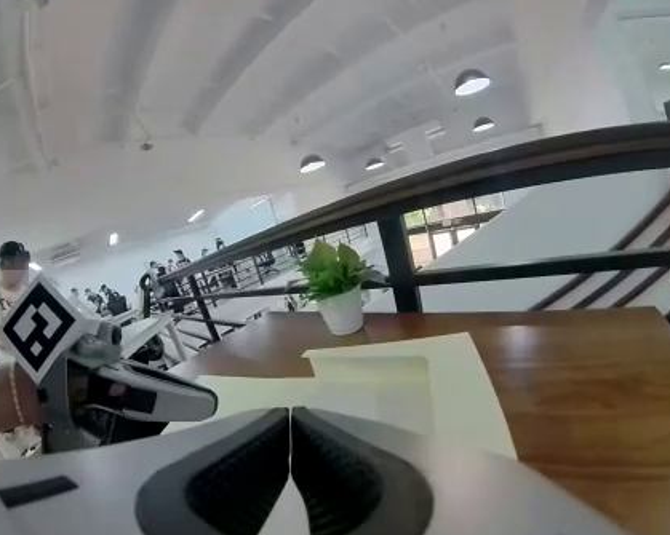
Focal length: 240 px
Q: Is point (467,184) further back in the scene than point (491,393)?
A. No
B. Yes
A: B
Q: Judge whether point (370,85) lies more than 5.5 meters away from the camera.
A. No
B. Yes
A: A
Q: What's the distance between point (114,348) and point (370,85)?
A. 5.146 meters
B. 0.758 meters
C. 1.435 meters
D. 2.717 meters
A: A
Q: So how far away from us is point (255,141) in this picture?
A. 3.056 meters
B. 4.446 meters
C. 2.100 meters
A: B
Q: Point (242,171) and point (114,348): which is further from the camera?
A. point (114,348)
B. point (242,171)
A: B
Q: What's the distance to point (389,348) from the camera position?
A. 0.566 meters
B. 0.317 meters
A: B
Q: how far point (467,184) from point (491,393)
A. 1.086 meters
B. 0.642 meters
C. 0.380 meters
A: C
